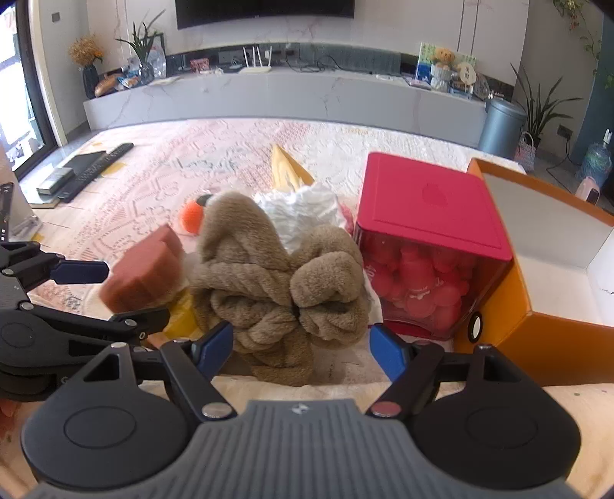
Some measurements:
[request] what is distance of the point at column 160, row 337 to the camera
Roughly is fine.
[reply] 0.20 metres
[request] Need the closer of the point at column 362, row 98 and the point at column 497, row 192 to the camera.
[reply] the point at column 497, row 192
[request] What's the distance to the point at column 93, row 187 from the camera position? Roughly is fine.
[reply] 0.44 metres
